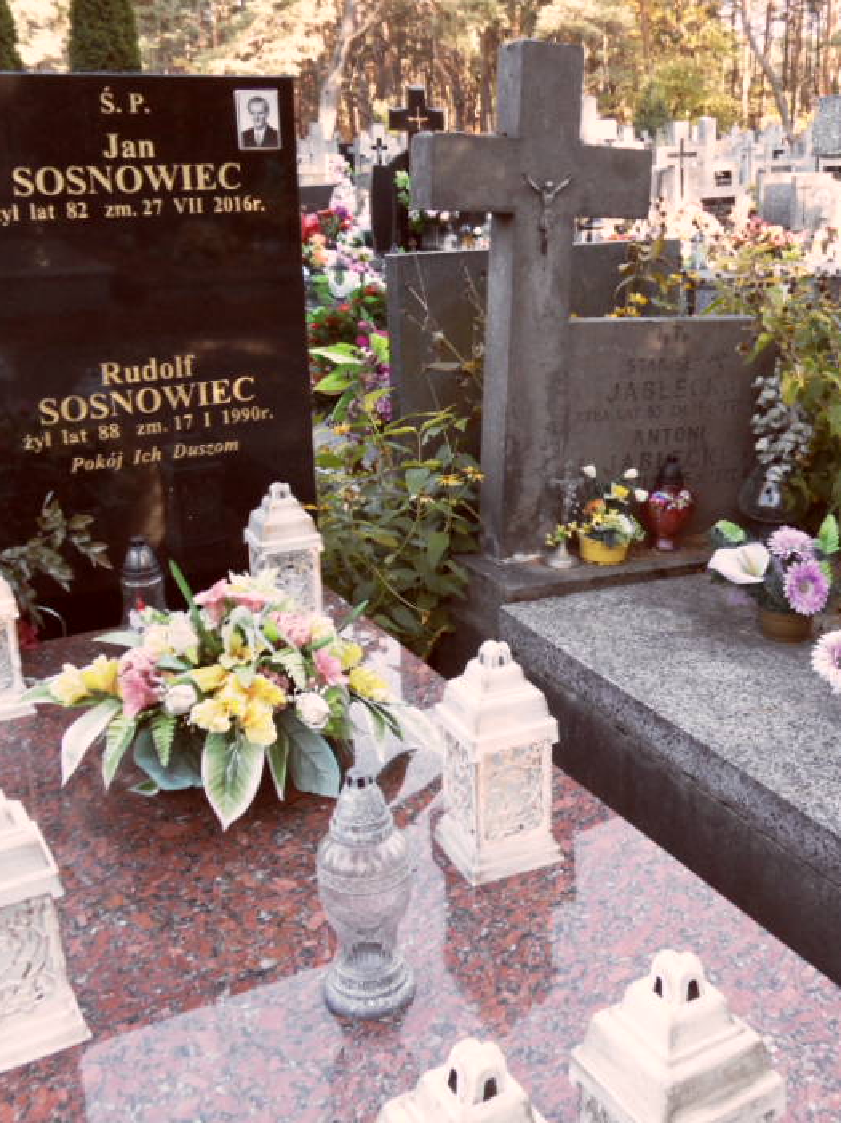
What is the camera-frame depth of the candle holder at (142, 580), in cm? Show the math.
Edge pixels: (139, 537), (125, 624)
Real size across the view ≈ 16.6 cm
Size in the image = √((139 − 125)² + (624 − 537)²) = 88 px
Focal length ≈ 1130 px
Depth = focal length × real size / size in the image = 1130 × 16.6 / 88 = 213.2 cm
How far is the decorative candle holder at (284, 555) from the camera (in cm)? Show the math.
Edge pixels: (287, 483), (289, 597)
Real size across the view ≈ 21.5 cm
Size in the image = √((289 − 287)² + (597 − 483)²) = 114 px
Depth = focal length × real size / size in the image = 1130 × 21.5 / 114 = 213.1 cm
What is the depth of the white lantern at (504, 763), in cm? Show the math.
Edge pixels: (492, 639), (499, 881)
Real size across the view ≈ 30.7 cm
Size in the image = √((499 − 492)² + (881 − 639)²) = 242 px
Depth = focal length × real size / size in the image = 1130 × 30.7 / 242 = 143.4 cm
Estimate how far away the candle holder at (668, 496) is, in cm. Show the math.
Edge pixels: (683, 464), (650, 545)
Real size across the view ≈ 19.6 cm
Size in the image = √((683 − 650)² + (545 − 464)²) = 87 px
Depth = focal length × real size / size in the image = 1130 × 19.6 / 87 = 254.6 cm
